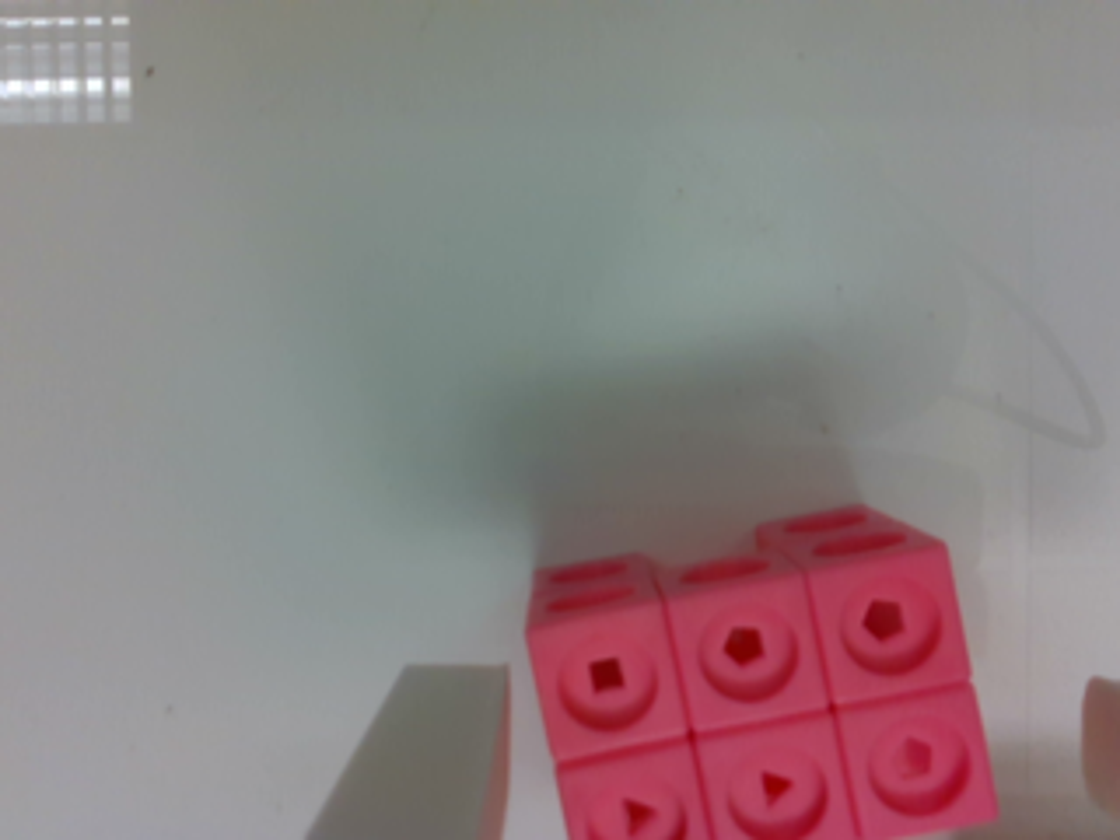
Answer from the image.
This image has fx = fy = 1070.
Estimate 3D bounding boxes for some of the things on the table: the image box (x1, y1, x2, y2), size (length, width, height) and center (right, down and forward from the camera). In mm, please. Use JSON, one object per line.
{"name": "pink plastic cube", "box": [760, 508, 970, 704], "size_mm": [21, 20, 38], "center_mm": [44, 26, 164]}

